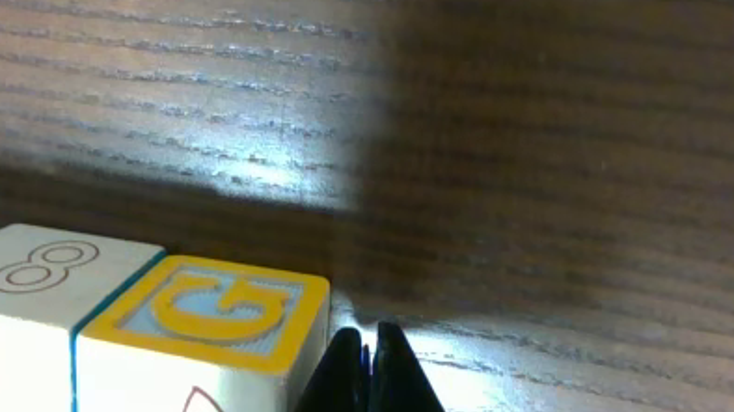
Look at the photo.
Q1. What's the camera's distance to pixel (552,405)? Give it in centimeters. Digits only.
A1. 10.7

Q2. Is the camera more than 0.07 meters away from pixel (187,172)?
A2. Yep.

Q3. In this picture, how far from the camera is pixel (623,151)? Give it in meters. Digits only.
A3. 0.093

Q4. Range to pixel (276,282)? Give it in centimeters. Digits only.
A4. 10.2

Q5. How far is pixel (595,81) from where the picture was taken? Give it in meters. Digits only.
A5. 0.090

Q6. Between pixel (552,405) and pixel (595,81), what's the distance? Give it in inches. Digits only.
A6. 2.2

